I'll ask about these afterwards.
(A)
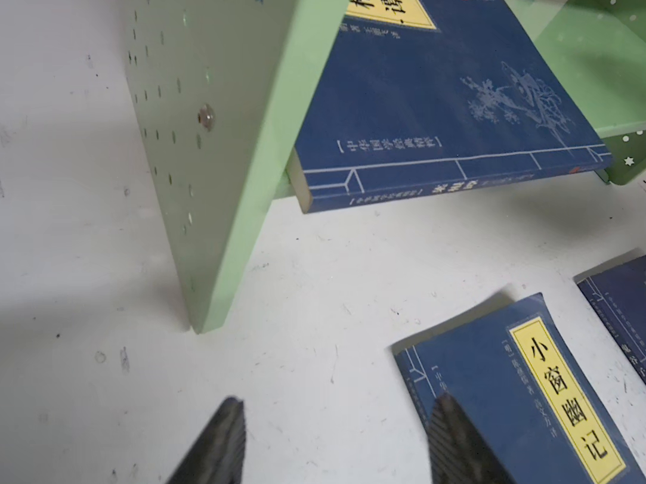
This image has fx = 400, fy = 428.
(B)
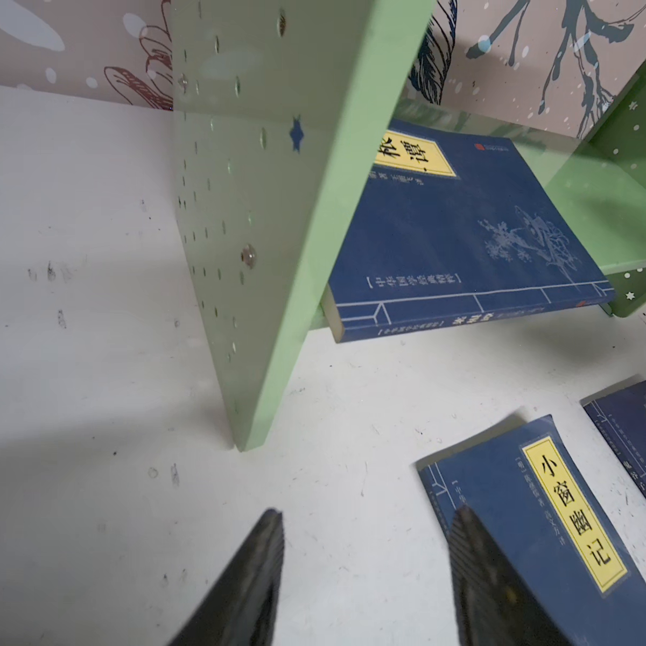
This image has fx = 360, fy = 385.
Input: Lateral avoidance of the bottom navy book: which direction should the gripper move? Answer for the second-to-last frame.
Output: left
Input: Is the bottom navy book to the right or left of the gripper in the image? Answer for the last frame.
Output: right
